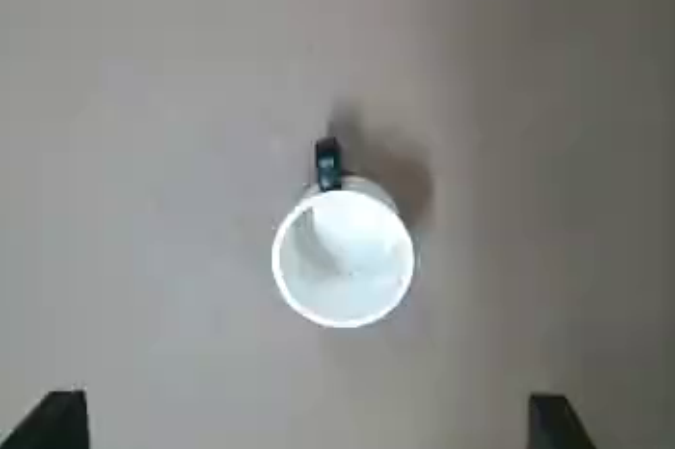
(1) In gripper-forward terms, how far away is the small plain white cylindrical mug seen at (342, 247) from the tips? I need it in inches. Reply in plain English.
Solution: Counting only the direction the gripper points, the small plain white cylindrical mug seen at (342, 247) is ahead of the jaw tips by 16.9 in.
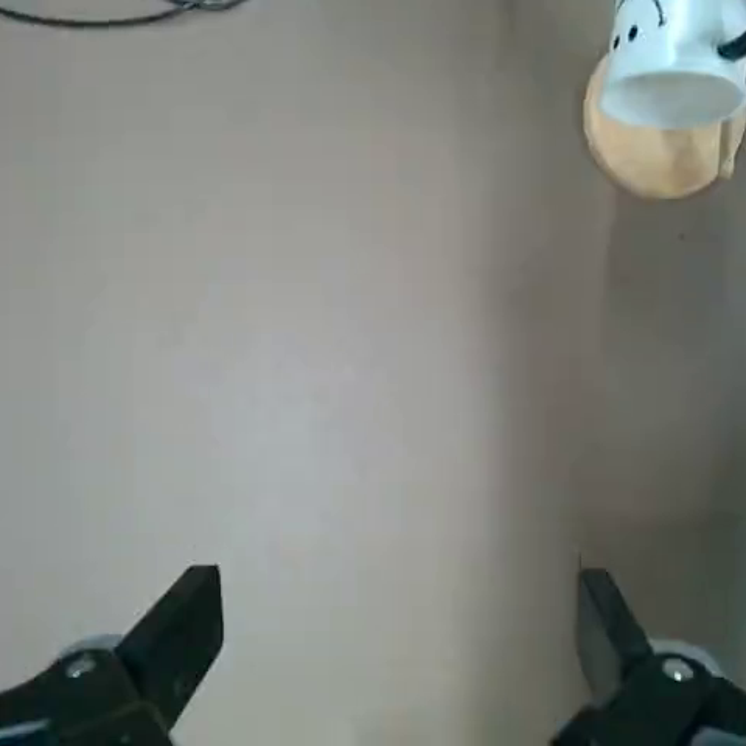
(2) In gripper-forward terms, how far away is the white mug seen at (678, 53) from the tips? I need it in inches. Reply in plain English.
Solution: Counting only the direction the gripper points, the white mug seen at (678, 53) is ahead of the jaw tips by 9.3 in.
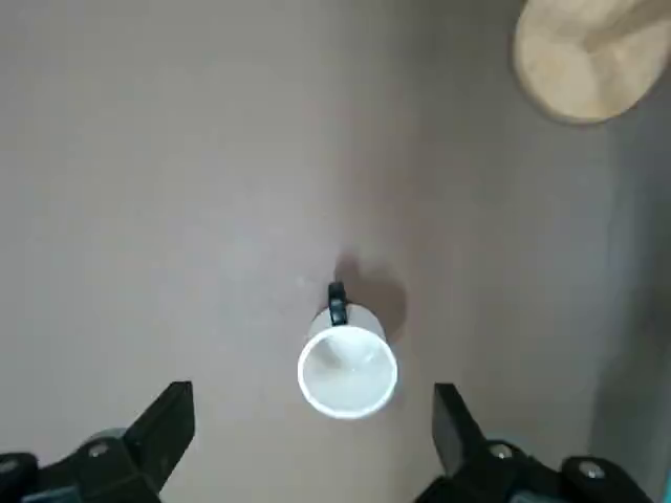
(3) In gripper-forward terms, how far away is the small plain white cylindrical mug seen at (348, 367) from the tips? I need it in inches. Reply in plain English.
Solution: Counting only the direction the gripper points, the small plain white cylindrical mug seen at (348, 367) is ahead of the jaw tips by 12.0 in.
